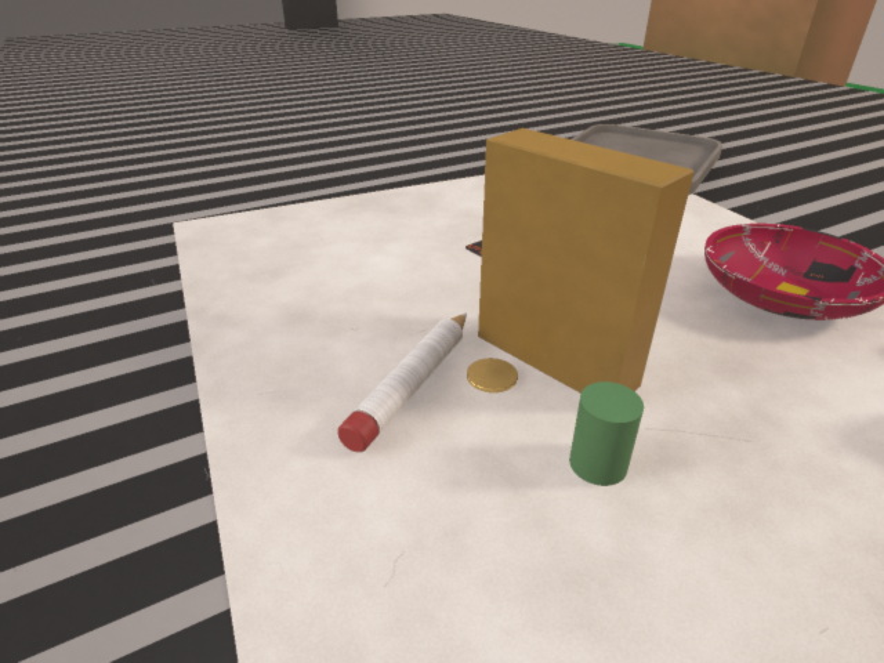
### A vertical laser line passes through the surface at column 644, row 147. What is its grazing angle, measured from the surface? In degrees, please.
90

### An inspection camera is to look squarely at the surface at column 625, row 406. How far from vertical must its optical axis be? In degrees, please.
0

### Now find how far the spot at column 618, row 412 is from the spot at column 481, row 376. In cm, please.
7.4

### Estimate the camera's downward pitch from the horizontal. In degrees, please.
34

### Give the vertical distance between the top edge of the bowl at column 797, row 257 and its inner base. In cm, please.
2.1

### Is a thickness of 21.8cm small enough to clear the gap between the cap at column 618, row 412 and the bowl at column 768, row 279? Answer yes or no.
No

